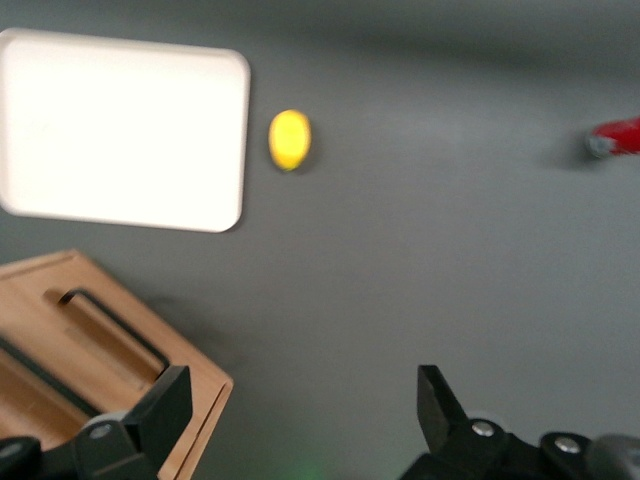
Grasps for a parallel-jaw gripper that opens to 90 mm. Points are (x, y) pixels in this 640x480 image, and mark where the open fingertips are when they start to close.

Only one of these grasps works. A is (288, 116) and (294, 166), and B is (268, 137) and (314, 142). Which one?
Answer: B

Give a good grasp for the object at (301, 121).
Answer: [[267, 141], [315, 142]]

